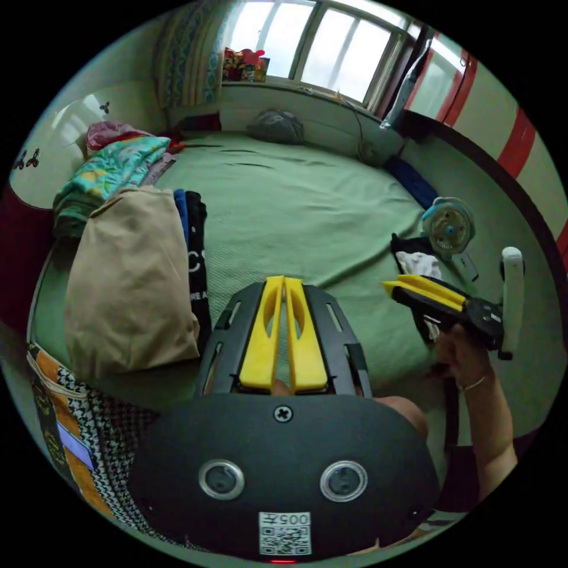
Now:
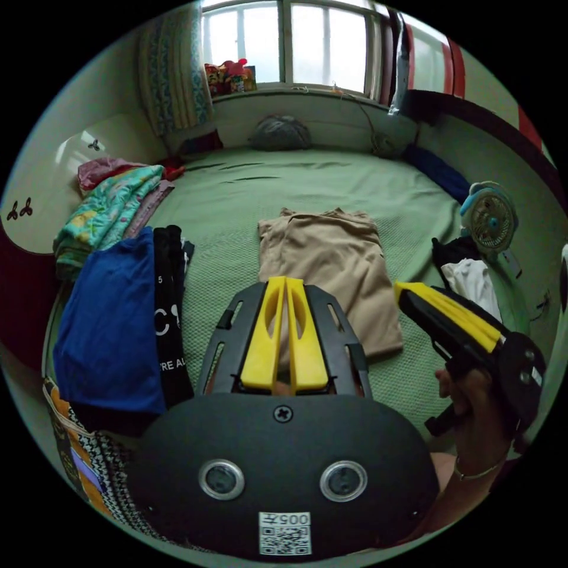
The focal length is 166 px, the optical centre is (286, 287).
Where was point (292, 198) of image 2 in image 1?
[284, 188]
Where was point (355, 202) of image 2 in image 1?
[336, 199]
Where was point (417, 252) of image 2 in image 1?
[377, 242]
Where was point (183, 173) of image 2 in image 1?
[183, 149]
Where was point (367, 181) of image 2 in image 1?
[347, 183]
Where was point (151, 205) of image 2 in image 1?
[156, 174]
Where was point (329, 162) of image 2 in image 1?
[318, 161]
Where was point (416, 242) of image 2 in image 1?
[378, 235]
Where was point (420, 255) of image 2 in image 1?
[380, 244]
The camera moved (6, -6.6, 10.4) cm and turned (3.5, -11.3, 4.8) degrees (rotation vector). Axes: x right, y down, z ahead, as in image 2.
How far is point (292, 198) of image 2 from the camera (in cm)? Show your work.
Match in image 1: (284, 188)
Lens distortion: too large to triangulate
Estimated depth ≈ 47.2 cm
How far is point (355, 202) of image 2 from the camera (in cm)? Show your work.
Match in image 1: (336, 199)
Lens distortion: too large to triangulate
Estimated depth ≈ 47.0 cm
